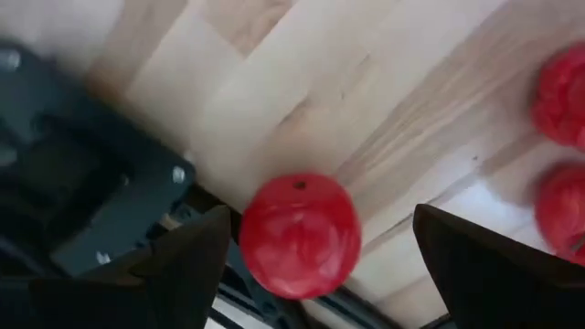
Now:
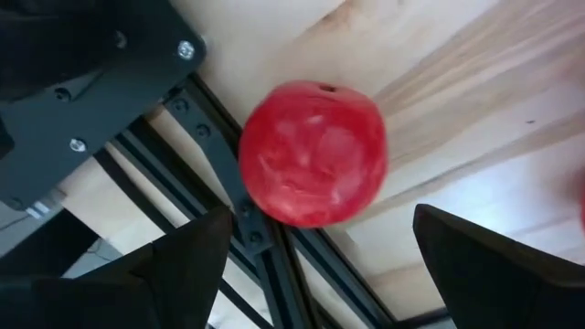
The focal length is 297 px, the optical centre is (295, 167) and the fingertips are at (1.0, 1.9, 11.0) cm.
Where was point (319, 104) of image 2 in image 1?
[295, 203]
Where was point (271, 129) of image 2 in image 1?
[261, 228]
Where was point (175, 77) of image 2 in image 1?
[174, 196]
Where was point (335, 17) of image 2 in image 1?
[294, 116]
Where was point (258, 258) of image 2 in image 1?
[274, 323]
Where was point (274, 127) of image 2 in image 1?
[264, 227]
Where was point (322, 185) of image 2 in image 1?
[311, 269]
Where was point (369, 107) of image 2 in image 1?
[335, 192]
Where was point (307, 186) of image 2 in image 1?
[299, 273]
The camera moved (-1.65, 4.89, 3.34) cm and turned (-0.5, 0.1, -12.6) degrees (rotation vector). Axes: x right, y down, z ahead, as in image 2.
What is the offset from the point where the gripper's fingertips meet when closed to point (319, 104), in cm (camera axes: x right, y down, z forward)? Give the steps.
Same point in image 1: (295, 203)
Lens distortion: small
With the camera's turn undone = (295, 203) rotated by (0.5, -0.1, 12.6) degrees = (287, 199)
Disparity in y = 199 - 104 = 95 px
Pixels from centre = 199 - 167 = 32 px
Depth = (focal length · move down - pixels from centre · move ahead) / disparity = (297 · 4.89 - 32 · 3.34) / 95 = (1452.33 - 106.88) / 95 = 1345.45 / 95 = 14.2 cm
Right of the camera = (x - centre x) · depth / focal length = (319 - 295) · 14.2 / 297 = 1.1 cm
Down from the camera = (y - centre y) · depth / focal length = (104 - 167) · 14.2 / 297 = -3.0 cm
Offset = (right, down, depth) - fingertips = (1.1, -3.0, 14.2) - (1.0, 1.9, 11.0) = (0.1, -4.9, 3.2) cm
Between the fingers? no
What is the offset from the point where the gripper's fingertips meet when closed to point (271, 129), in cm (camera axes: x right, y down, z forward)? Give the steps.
Same point in image 1: (261, 228)
Lens distortion: small
With the camera's turn undone = (261, 228) rotated by (0.5, -0.1, 12.6) degrees = (248, 216)
Disparity in y = 216 - 129 = 87 px
Pixels from centre = 216 - 167 = 49 px
Depth = (focal length · move down - pixels from centre · move ahead) / disparity = (297 · 4.89 - 49 · 3.34) / 87 = (1452.33 - 163.66) / 87 = 1288.67 / 87 = 14.8 cm
Right of the camera = (x - centre x) · depth / focal length = (271 - 295) · 14.8 / 297 = -1.2 cm
Down from the camera = (y - centre y) · depth / focal length = (129 - 167) · 14.8 / 297 = -1.9 cm
Offset = (right, down, depth) - fingertips = (-1.2, -1.9, 14.8) - (1.0, 1.9, 11.0) = (-2.2, -3.8, 3.8) cm
Between the fingers? no
